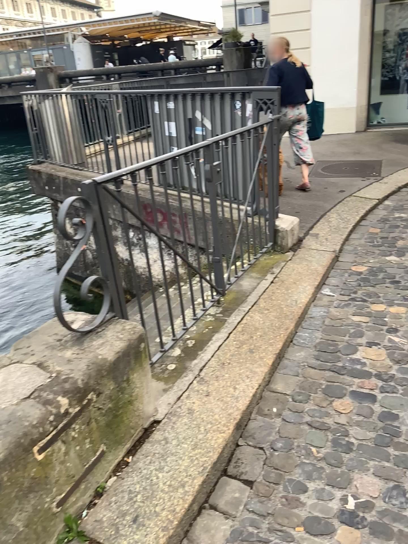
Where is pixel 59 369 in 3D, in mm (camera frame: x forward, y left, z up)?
(1620, 513, -371)

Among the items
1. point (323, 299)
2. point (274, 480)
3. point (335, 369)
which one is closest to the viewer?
point (274, 480)

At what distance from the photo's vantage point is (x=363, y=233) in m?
3.94

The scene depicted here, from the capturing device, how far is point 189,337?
2590 mm

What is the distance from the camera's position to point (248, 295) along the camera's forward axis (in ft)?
9.64

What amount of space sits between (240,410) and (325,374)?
52 centimetres

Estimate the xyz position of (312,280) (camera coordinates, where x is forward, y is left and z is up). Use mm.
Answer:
(3137, -757, -100)

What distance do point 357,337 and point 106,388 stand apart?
1.51 m

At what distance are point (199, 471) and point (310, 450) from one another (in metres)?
0.47

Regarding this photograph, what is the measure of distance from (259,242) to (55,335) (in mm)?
2329

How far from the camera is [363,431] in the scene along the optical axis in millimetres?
1911

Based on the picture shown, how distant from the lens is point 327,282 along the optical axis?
317cm

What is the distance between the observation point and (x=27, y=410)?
1434mm

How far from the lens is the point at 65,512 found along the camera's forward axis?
58.8 inches

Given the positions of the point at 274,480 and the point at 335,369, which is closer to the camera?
the point at 274,480

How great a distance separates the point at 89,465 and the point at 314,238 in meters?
2.75

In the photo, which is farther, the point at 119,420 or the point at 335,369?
the point at 335,369

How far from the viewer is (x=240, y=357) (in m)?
2.38

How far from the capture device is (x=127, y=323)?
75.2 inches

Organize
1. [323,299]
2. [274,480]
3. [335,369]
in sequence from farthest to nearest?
[323,299], [335,369], [274,480]

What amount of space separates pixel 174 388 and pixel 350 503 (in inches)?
35.4

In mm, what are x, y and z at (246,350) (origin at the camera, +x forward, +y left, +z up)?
(2434, -233, -454)
